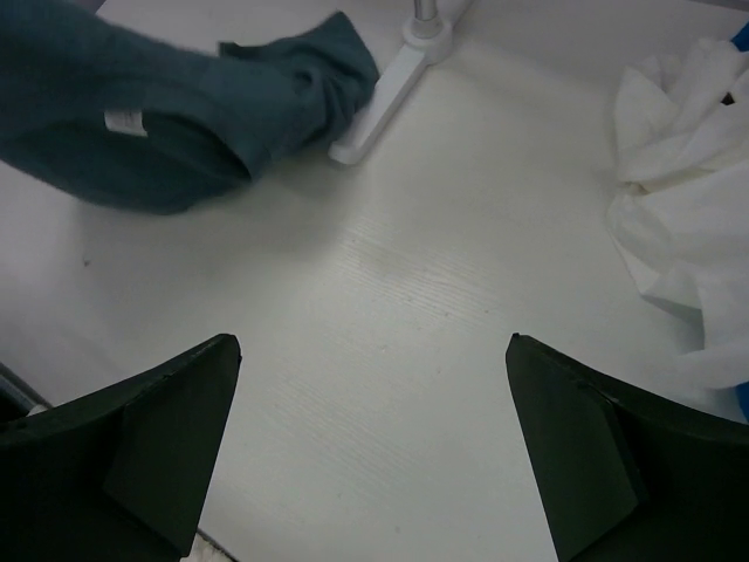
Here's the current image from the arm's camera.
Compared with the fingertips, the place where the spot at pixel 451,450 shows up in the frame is lower.
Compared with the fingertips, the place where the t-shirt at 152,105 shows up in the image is higher.
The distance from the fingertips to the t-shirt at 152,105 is 32.0 centimetres.
